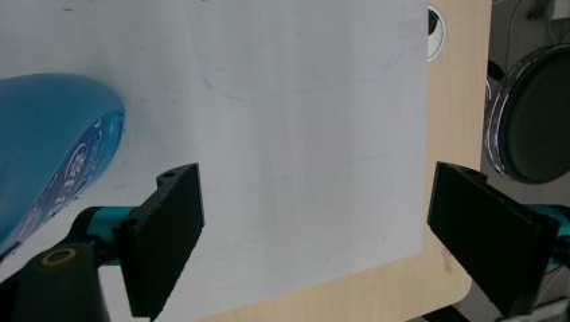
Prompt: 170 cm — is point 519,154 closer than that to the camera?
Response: Yes

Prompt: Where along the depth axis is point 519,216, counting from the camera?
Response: Approx. 6.7 cm

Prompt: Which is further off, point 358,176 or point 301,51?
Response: Point 358,176

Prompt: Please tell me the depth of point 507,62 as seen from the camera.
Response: Approx. 117.8 cm

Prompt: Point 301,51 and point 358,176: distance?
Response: Approx. 12.7 cm

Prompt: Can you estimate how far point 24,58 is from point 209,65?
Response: Approx. 11.9 cm

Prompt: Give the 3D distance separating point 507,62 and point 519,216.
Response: Approx. 145.9 cm

